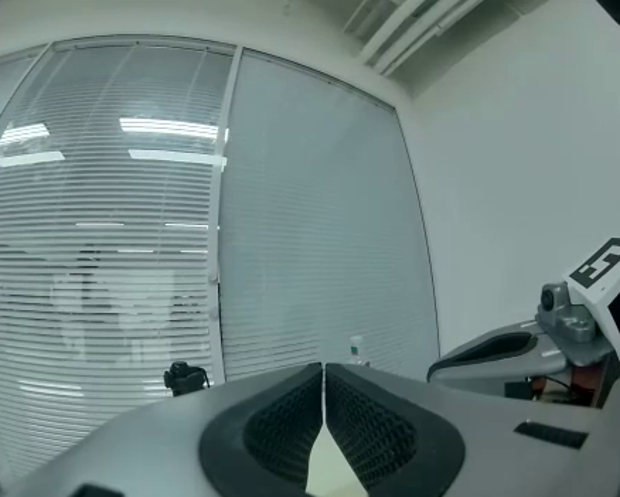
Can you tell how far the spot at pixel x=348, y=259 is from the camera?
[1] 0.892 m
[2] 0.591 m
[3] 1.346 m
1
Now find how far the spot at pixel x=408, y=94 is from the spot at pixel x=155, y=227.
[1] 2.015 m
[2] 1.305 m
1
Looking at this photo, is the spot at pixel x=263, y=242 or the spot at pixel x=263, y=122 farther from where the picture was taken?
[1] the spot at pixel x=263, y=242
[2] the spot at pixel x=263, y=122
2
